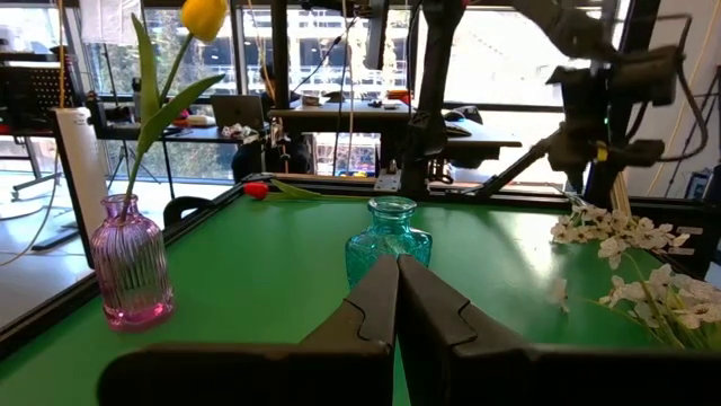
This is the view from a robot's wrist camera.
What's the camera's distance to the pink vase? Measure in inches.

roughly 13.4in

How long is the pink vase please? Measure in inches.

roughly 5.2in

